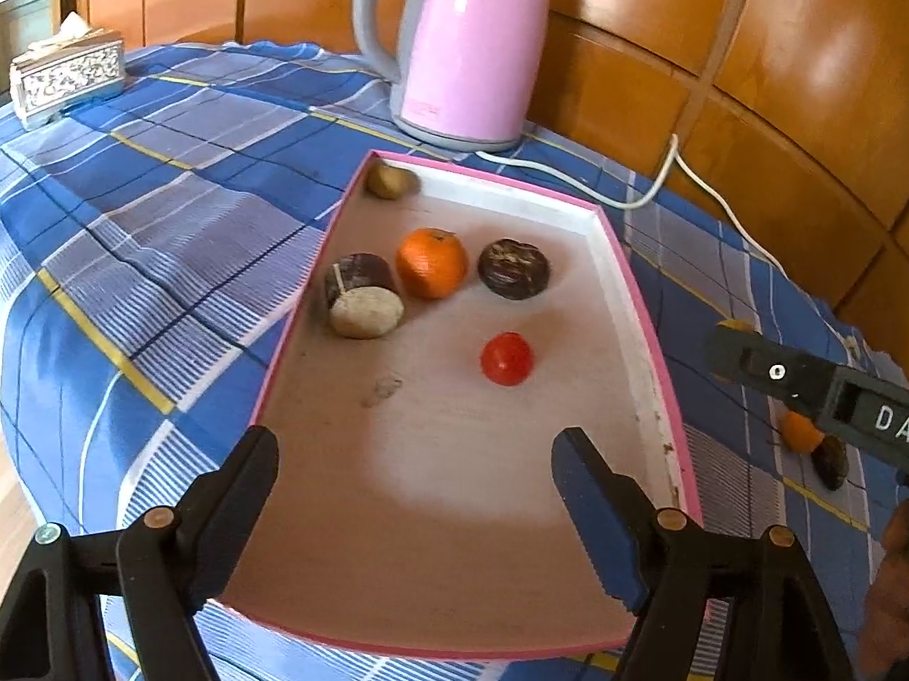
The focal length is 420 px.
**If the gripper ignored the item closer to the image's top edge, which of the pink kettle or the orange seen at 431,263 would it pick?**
The orange

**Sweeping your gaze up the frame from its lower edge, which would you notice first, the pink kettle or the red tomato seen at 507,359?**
The red tomato

